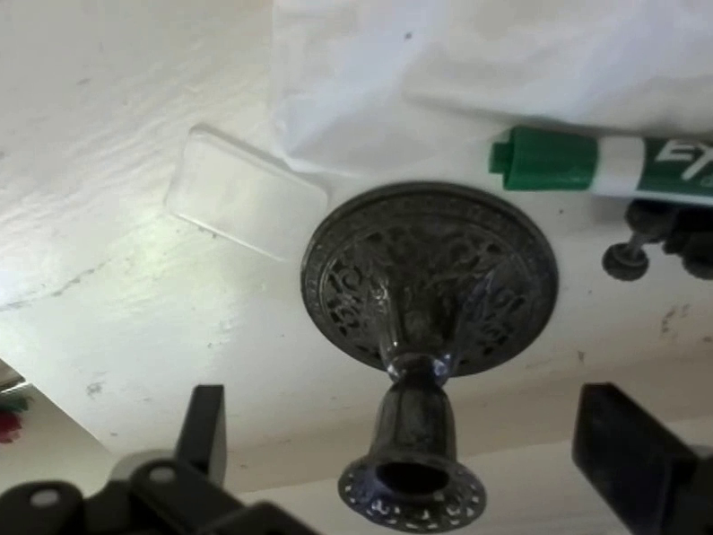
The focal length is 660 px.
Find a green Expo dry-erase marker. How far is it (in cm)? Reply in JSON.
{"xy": [546, 159], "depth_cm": 18.8}
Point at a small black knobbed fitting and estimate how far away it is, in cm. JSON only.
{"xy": [699, 230], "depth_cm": 19.7}
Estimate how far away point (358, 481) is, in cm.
19.5
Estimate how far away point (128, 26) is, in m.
0.20
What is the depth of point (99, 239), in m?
0.27
